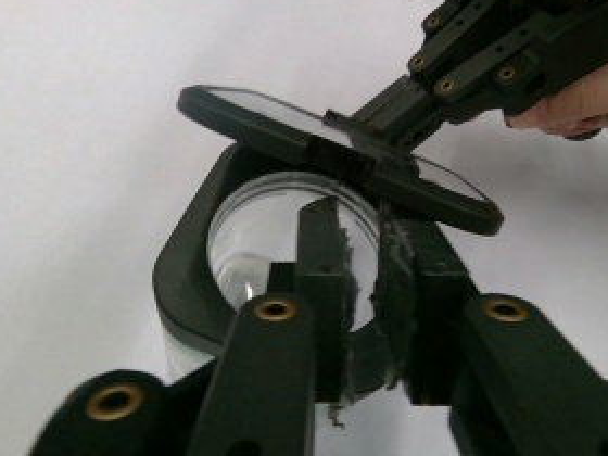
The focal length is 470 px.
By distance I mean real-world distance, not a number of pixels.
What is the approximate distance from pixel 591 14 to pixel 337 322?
151mm

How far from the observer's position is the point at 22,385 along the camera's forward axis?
0.593ft

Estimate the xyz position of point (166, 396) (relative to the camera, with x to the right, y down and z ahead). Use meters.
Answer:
(-0.018, 0.022, 0.061)

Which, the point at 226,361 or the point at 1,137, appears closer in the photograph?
the point at 226,361

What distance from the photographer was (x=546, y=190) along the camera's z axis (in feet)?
0.958

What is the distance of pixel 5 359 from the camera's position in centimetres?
18.4

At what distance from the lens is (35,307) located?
0.647ft

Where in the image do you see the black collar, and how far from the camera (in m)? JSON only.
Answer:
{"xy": [179, 263], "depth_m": 0.130}

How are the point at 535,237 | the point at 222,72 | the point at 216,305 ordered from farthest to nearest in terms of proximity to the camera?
the point at 222,72 > the point at 535,237 > the point at 216,305

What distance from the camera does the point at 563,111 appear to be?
0.194 metres

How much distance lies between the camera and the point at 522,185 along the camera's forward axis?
290 millimetres

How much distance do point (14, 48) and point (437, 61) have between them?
0.776 ft

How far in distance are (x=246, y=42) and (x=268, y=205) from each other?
0.214 metres

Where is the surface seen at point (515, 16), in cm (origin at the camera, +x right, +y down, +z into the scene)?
(8.2, -8.2, 18.0)

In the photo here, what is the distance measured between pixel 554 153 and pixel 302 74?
17.6cm

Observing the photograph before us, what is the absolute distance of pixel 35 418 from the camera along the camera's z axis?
17.6 centimetres

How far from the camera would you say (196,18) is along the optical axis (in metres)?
0.314

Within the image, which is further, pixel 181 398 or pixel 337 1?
pixel 337 1
